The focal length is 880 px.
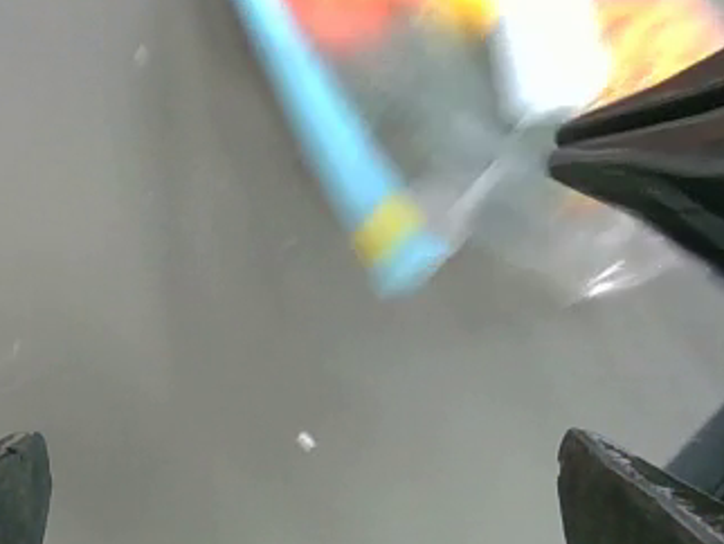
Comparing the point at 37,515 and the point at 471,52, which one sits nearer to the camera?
the point at 37,515

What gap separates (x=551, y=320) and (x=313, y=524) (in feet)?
0.55

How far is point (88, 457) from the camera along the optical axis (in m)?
0.32

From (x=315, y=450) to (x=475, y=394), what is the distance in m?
0.09

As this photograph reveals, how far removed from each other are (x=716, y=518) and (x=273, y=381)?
0.894ft

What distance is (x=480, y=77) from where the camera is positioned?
36.4cm

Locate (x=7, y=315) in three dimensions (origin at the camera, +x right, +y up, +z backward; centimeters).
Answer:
(-13.5, -1.7, -32.5)

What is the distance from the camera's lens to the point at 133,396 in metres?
0.34

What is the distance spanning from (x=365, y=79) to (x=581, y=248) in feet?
0.52

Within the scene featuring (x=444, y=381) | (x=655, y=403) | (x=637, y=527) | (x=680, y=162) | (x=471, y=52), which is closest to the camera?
(x=637, y=527)

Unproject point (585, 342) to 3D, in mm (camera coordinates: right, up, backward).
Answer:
(112, -36, -451)

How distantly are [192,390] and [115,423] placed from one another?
1.34 inches

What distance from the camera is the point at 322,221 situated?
1.331ft

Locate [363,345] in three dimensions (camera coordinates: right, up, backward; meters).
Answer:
(0.000, -0.033, -0.391)

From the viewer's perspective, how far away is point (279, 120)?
16.36 inches

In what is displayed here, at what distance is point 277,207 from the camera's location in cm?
39.7

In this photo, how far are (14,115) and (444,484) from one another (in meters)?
0.24

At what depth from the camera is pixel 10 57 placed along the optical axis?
364 mm

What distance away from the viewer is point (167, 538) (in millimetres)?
321

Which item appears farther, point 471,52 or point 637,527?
point 471,52

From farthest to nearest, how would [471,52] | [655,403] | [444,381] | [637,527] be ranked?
[655,403] > [444,381] > [471,52] > [637,527]

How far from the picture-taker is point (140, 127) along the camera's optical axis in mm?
381
